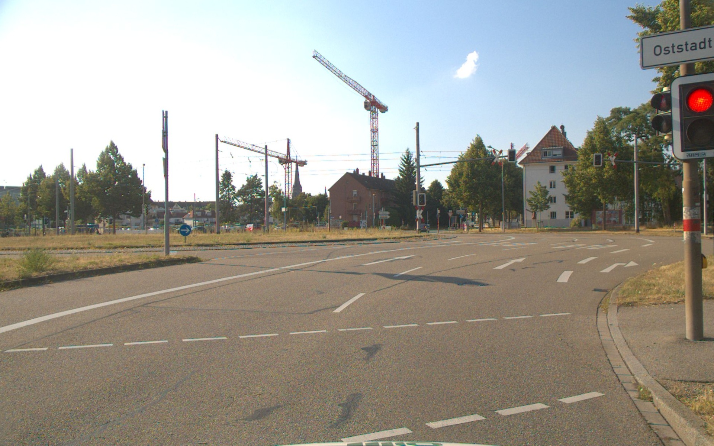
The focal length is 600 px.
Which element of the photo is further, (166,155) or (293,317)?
(166,155)

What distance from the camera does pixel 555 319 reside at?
9348mm

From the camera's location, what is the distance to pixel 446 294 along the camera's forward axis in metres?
12.3

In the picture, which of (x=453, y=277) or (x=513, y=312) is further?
(x=453, y=277)

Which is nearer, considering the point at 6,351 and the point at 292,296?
the point at 6,351

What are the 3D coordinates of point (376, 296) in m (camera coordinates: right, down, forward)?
(0.27, 1.47, 12.05)

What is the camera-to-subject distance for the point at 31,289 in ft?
43.7

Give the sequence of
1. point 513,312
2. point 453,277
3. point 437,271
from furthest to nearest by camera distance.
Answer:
point 437,271 → point 453,277 → point 513,312

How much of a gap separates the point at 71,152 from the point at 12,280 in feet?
170

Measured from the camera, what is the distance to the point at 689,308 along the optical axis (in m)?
9.83

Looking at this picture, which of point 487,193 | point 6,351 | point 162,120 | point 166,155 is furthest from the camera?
point 487,193

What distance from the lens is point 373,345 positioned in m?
7.45

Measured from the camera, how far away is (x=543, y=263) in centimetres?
1957

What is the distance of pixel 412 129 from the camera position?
48.9 m

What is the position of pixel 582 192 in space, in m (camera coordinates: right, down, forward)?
(23.67, -2.78, 64.82)

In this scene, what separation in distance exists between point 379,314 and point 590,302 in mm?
4141

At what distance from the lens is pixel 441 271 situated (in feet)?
57.1

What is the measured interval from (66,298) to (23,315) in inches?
81.9

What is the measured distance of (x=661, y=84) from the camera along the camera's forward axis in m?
16.9

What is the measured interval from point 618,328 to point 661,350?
4.90 ft

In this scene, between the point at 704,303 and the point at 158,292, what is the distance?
10.5 metres

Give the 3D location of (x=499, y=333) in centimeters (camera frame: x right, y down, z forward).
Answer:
(185, 148, 812)

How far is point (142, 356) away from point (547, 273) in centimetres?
1247
